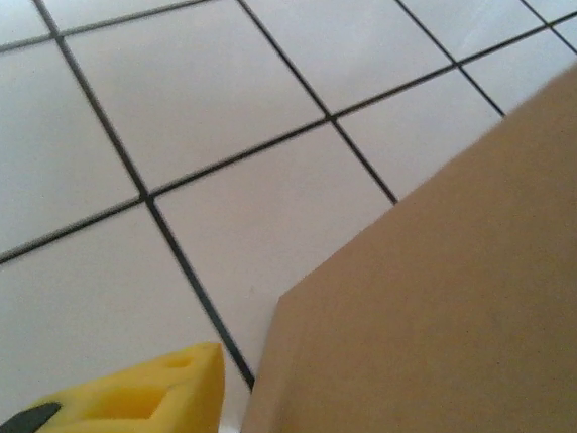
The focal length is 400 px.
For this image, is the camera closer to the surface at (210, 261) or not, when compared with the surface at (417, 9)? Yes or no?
Yes.
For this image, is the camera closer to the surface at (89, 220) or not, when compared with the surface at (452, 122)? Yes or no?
Yes.
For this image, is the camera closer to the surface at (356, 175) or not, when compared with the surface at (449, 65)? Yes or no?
Yes.
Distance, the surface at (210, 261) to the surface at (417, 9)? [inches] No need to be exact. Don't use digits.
Eight inches.
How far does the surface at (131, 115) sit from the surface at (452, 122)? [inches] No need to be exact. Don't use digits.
Seven inches.
